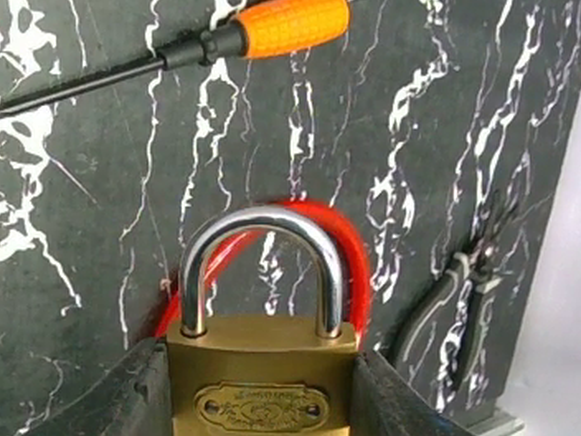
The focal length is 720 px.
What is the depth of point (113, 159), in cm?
32.7
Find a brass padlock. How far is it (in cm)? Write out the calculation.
Pixel: (256, 365)
Opposite edges: (167, 338), (355, 338)
Apparent span = 355 - 167 = 188 px
True span ~ 3.7 cm
Distance from the camera = focal length * true span / apparent span = 720 * 3.7 / 188 = 14.2 cm
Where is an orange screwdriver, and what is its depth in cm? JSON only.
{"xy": [296, 22], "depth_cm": 34.2}
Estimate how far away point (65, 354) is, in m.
0.343
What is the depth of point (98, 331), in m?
0.352
